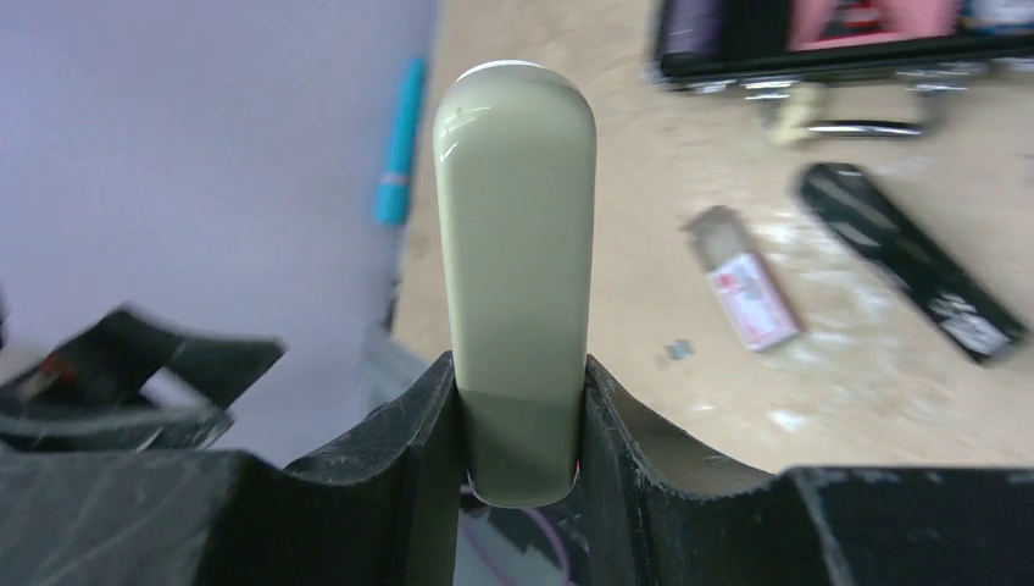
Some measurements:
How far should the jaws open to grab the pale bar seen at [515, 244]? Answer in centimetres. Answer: 2.7
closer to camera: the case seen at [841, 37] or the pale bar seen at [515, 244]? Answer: pale bar
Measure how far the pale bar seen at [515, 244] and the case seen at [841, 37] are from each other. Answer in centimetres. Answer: 36.2
